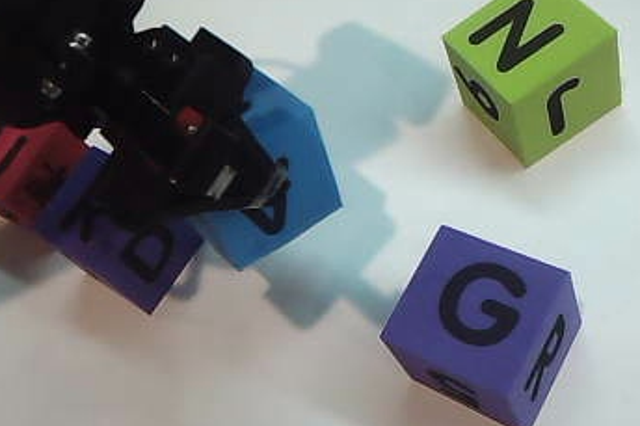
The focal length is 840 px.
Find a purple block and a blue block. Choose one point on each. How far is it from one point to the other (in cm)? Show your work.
Purple block: pixel (482, 326), depth ≈ 29.7 cm
Blue block: pixel (280, 119), depth ≈ 30.1 cm
Offset across the image ≈ 10.2 cm
Depth offset = 30.1 − 29.7 = 0.4 cm
Straight-line distance = √(offset across the image² + depth offset²) = √(10.2² + 0.4²) = 10.2 cm
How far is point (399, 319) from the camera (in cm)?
31.0
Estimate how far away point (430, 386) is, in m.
0.338
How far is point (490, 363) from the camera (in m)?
0.290
